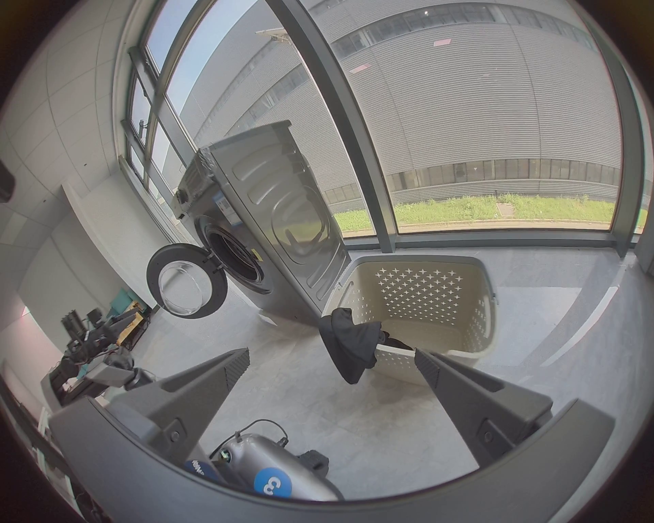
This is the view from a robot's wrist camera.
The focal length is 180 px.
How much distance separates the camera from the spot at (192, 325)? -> ~53.6 inches
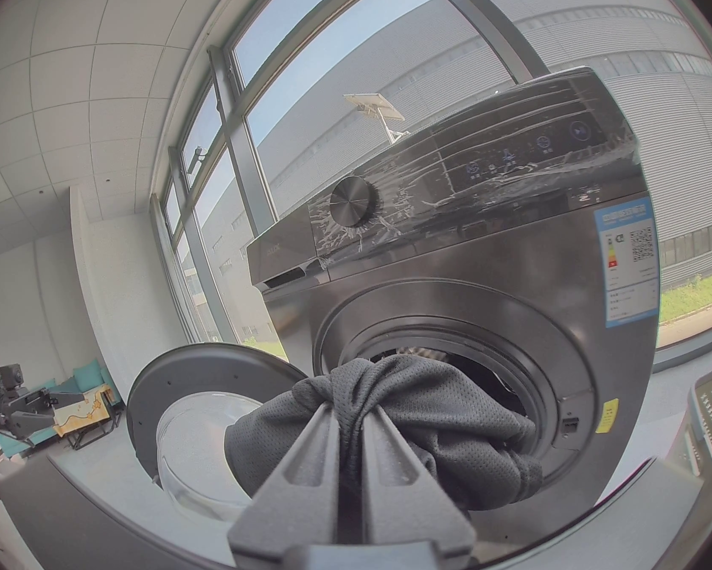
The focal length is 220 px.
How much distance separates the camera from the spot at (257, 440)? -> ~3.0 inches
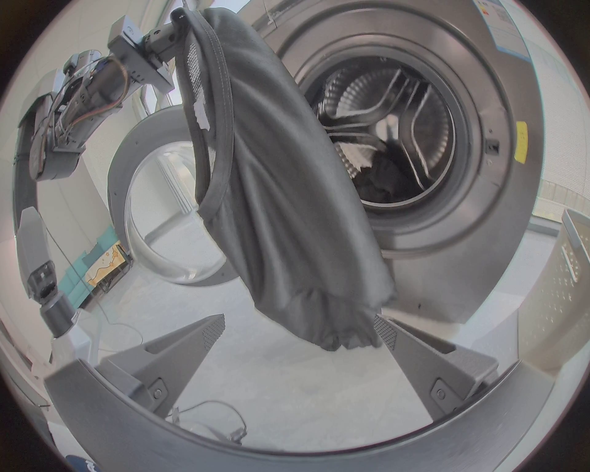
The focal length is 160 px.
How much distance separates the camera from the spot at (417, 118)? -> ~12.2 inches
